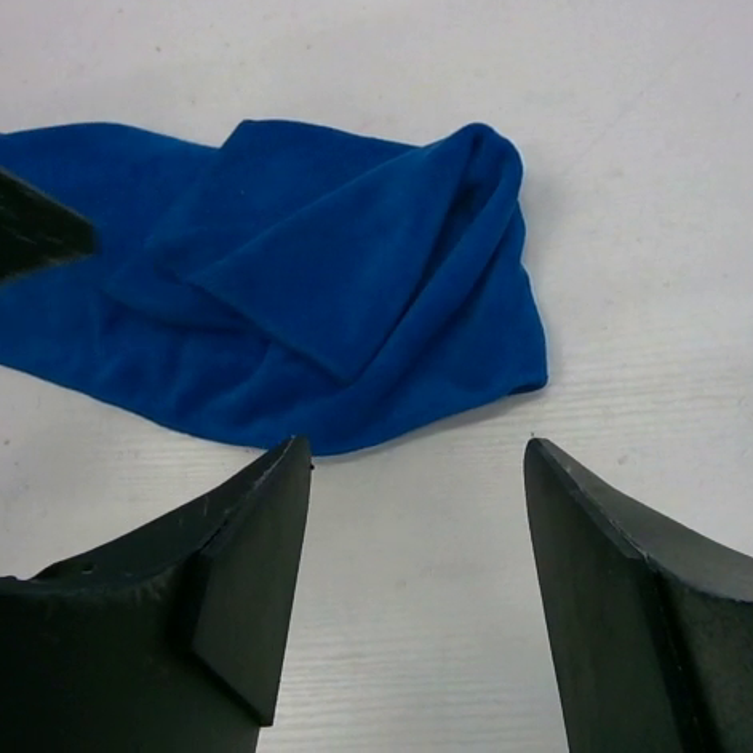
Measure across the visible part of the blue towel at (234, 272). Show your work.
Real size: about 17.4 cm
Edge pixels: (231, 442), (237, 128)
Size in pixels = sqrt((237 - 231)^2 + (442 - 128)^2) = 314 px
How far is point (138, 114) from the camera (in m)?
0.40
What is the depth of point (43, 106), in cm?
41.8
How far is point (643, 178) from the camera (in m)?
0.33
